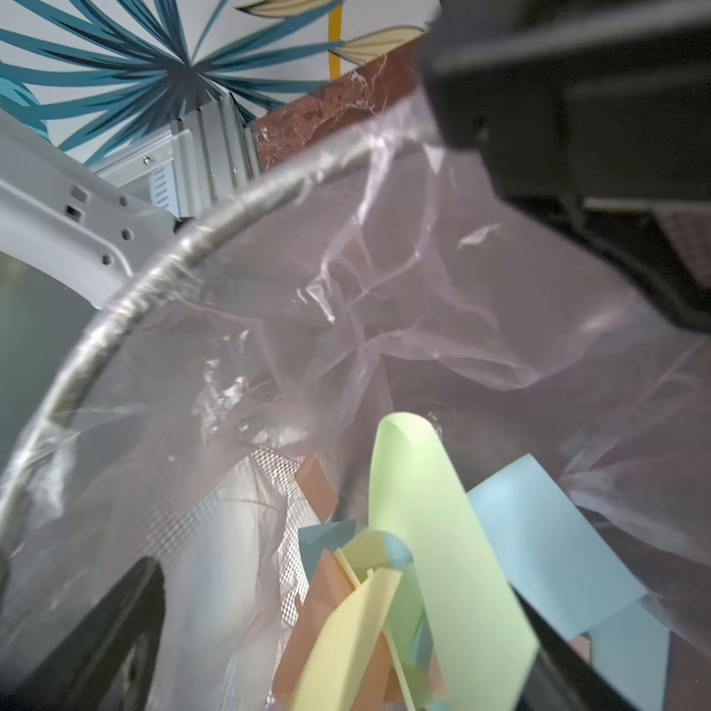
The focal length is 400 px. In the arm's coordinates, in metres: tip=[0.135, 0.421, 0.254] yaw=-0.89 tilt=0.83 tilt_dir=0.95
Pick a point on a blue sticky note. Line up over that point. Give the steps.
Blue sticky note: at (561, 566)
Spot straight below the gripper: (398, 520)
Gap right in the picture: about 0.084 m
Gap up in the picture: about -0.011 m
Picture right, in the arm's axes = (cos(yaw), sin(yaw)) = (cos(-0.89), sin(-0.89)) = (0.629, -0.777)
Picture up, in the arm's axes = (-sin(yaw), cos(yaw)) = (0.777, 0.629)
Move = gap right * picture right + gap up * picture up = 0.084 * (0.629, -0.777) + (-0.011) * (0.777, 0.629) = (0.044, -0.072) m
Goal = tip + move = (0.135, 0.421) + (0.044, -0.072) = (0.179, 0.349) m
Distance to move = sqrt(0.044^2 + (-0.072)^2) = 0.084 m
Lined up to begin with (within 0.02 m)? 0.084 >= 0.02, so no
